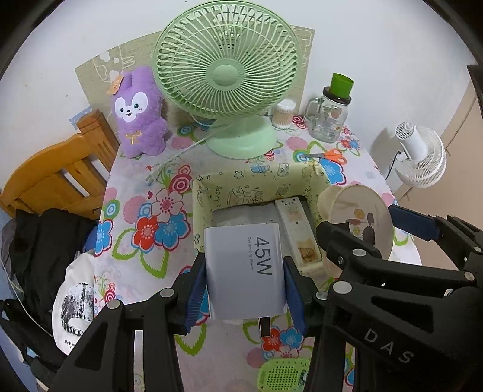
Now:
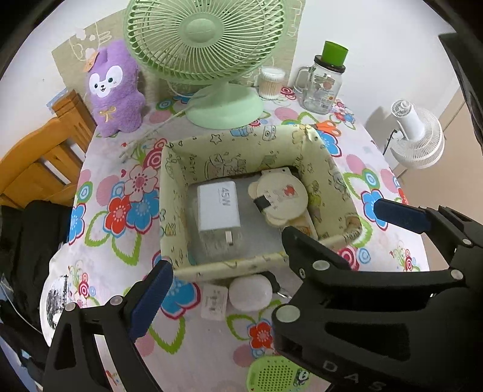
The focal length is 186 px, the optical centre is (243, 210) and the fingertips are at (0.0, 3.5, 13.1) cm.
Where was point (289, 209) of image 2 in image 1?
[299, 234]
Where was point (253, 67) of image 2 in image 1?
[270, 105]
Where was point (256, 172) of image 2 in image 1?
[271, 201]
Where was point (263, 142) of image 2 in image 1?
[278, 177]
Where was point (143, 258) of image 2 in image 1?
[170, 272]
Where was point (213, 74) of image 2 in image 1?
[235, 112]
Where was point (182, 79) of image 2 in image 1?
[206, 114]
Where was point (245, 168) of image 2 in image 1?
[261, 197]
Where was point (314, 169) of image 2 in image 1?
[319, 199]
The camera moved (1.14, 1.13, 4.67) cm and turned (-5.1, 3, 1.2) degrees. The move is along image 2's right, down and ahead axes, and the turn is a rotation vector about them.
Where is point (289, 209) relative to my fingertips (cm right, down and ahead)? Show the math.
Same point in image 1: (299, 234)
Lens distortion: small
Corrected for the turn = (299, 234) rotated by (5.1, -3, -1.2) degrees = (288, 216)
Disparity in y = 216 - 209 = 7 px, too small to triangulate
Depth by eye: about 23.3 cm
Right of the camera: about 6.0 cm
Down from the camera: about -0.1 cm
From the fingertips = (right, down, depth) - fingertips = (6.0, -0.1, 23.3) - (0.0, 3.5, 13.1) = (6.0, -3.6, 10.2) cm
Between the fingers? no
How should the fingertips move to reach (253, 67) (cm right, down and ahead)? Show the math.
Same point in image 1: (270, 105)
Lens distortion: too large to triangulate
Depth by eye: about 21.8 cm
Right of the camera: about 1.6 cm
Down from the camera: about -21.6 cm
From the fingertips = (right, down, depth) - fingertips = (1.6, -21.6, 21.8) - (0.0, 3.5, 13.1) = (1.6, -25.1, 8.7) cm
Between the fingers? no
